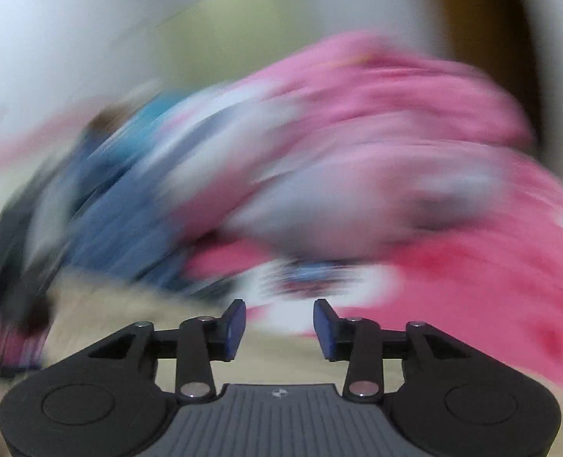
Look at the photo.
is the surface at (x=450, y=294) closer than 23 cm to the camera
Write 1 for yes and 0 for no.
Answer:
0
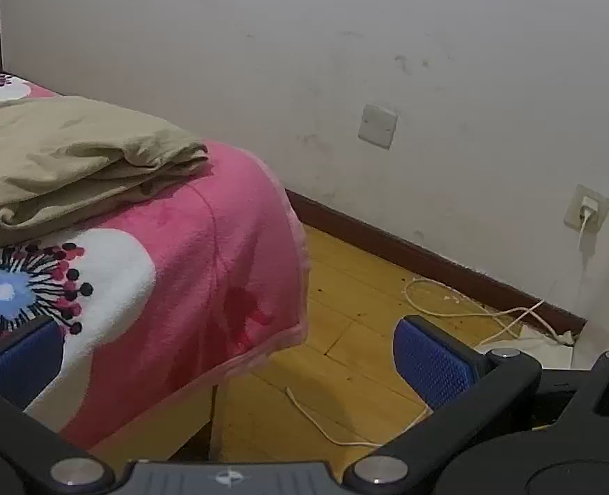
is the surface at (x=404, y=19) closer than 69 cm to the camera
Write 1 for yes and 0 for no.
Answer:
0
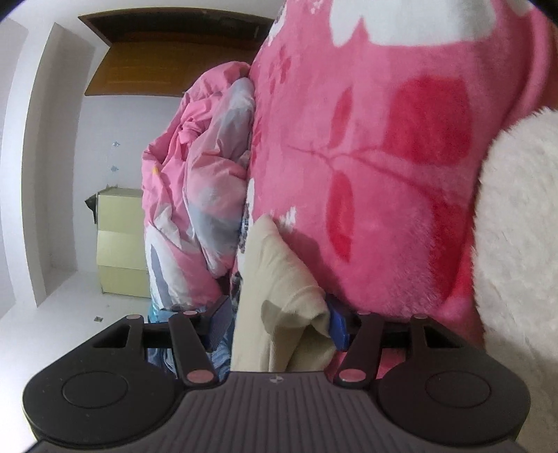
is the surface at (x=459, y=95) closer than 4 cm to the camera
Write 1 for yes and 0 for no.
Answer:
0
